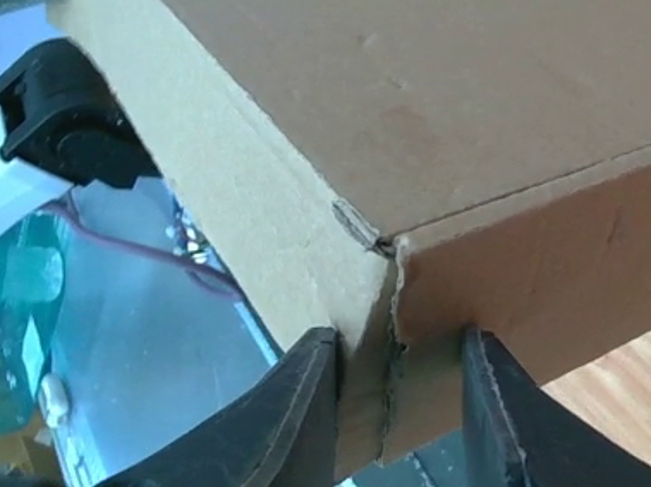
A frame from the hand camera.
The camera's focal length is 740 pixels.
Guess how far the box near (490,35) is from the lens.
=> 17 cm
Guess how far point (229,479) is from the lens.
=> 7 cm
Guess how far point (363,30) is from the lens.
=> 18 cm
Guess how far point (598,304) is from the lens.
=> 16 cm
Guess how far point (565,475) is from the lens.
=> 7 cm
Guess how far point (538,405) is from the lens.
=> 10 cm
